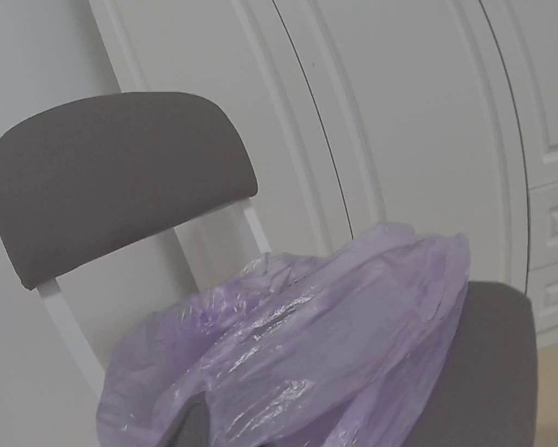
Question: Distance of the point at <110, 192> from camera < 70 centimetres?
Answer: yes

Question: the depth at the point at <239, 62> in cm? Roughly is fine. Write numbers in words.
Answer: fifty-three centimetres

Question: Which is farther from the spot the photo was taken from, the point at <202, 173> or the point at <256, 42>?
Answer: the point at <256, 42>

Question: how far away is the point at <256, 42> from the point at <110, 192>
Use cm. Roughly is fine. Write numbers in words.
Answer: forty-three centimetres

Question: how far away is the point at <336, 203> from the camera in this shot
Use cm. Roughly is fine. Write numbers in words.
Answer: fifty-nine centimetres

